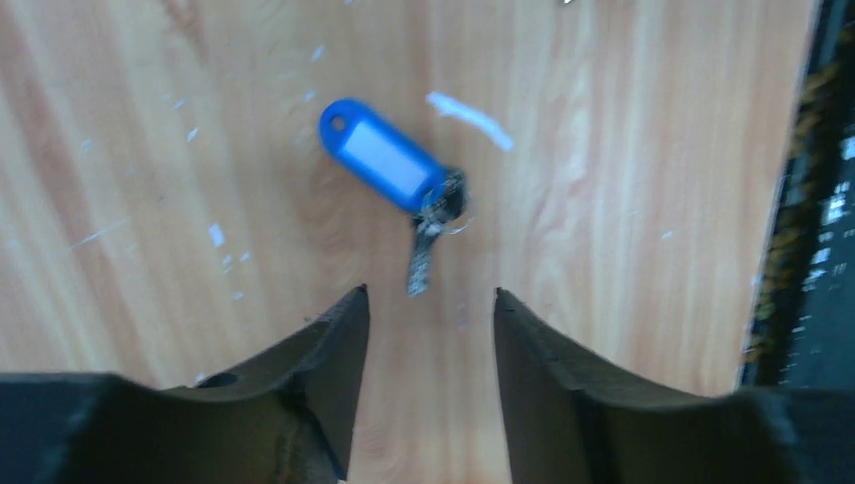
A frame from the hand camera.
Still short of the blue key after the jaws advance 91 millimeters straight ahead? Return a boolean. false
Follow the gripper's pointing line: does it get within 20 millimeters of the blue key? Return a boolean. false
